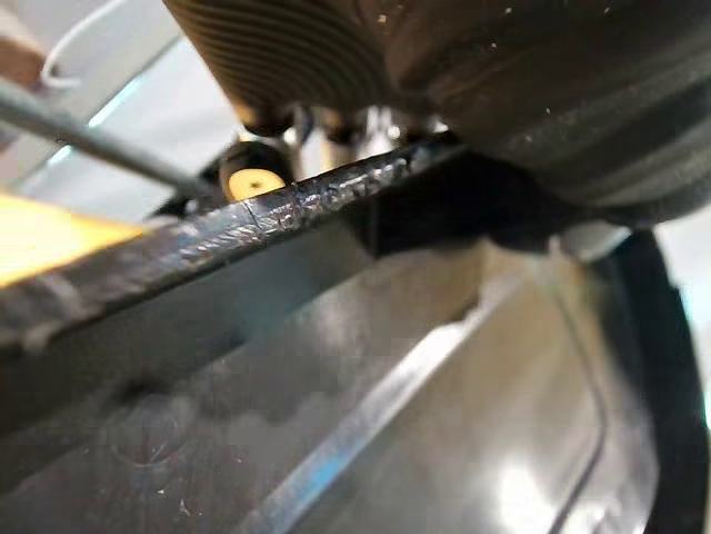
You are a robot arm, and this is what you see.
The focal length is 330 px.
The spot at pixel [114, 306] to the spot at pixel [407, 219], how far? Measure in centimetres. Leave out the unit.
Answer: 6.0
The spot at pixel [304, 21] to the spot at pixel [470, 409], how far? Measure in centimetres. Leave out the unit.
Answer: 11.1
The spot at pixel [167, 501] to the spot at pixel [123, 434], how far? Measure in centimetres. Leave out the unit.
Answer: 1.8
Which one is less deep in the scene, the spot at pixel [123, 434] or the spot at pixel [407, 219]?
Answer: spot at pixel [123, 434]
What's the camera's distance to the spot at pixel [167, 501]? Measure in centimetres. Leave out the unit.
Answer: 6.7
Is the spot at pixel [470, 409] at a shallower depth than the spot at pixel [150, 389]?
Answer: no
For this image, determine the depth of the spot at pixel [114, 306]. Measure in centimetres. Leave out the unit.
Answer: 4.9
